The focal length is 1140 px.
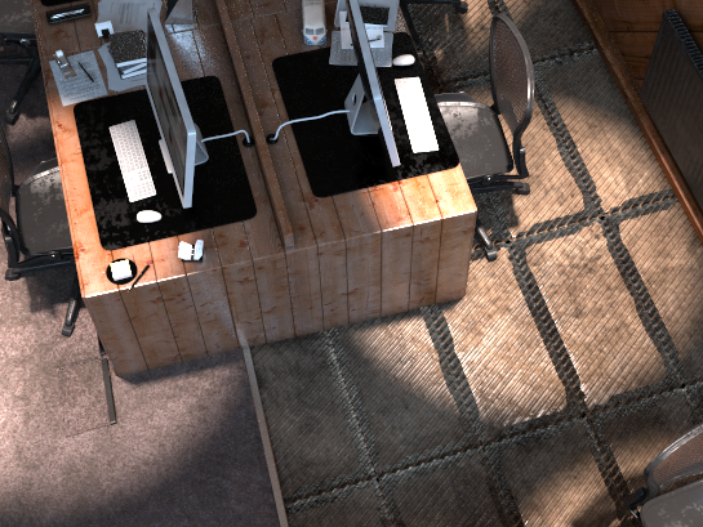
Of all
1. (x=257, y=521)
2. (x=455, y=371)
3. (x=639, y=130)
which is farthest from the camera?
(x=639, y=130)

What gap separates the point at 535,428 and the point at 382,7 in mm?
2180

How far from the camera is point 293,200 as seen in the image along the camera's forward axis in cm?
510

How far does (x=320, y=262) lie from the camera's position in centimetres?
508

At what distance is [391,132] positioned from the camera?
195 inches

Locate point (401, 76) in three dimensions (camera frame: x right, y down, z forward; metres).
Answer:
(0.24, -0.88, 5.47)

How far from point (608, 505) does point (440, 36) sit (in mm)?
2919

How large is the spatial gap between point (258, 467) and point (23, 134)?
7.68ft

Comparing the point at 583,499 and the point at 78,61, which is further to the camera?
the point at 78,61

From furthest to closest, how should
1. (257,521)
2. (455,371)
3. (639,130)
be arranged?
(639,130) → (455,371) → (257,521)

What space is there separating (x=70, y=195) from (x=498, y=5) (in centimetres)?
291

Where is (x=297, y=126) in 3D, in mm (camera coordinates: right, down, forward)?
(-246, -623, 5317)

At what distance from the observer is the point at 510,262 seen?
5788mm

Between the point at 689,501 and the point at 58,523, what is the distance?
2.74m

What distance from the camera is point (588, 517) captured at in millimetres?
5048

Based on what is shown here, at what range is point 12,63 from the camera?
21.1 ft

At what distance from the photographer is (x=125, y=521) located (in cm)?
507

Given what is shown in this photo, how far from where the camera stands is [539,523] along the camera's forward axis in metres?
5.04

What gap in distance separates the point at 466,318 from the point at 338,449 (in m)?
0.93

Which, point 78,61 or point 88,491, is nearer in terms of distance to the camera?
point 88,491

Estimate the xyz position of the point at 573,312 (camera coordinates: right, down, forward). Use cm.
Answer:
(110, 24, 563)

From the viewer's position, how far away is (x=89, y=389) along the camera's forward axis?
17.7ft
